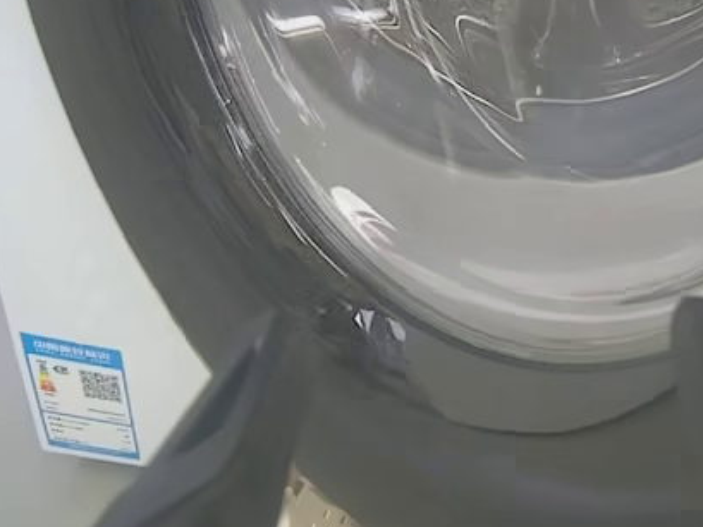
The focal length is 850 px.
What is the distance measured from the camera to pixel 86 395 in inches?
24.27

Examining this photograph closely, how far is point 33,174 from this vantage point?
504mm

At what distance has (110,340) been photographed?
0.575 m

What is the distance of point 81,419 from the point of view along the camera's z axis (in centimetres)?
63.2

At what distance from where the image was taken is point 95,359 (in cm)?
59.1

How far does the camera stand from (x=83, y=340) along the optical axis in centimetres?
58.1

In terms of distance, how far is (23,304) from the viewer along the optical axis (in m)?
0.572

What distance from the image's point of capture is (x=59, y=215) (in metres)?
0.518
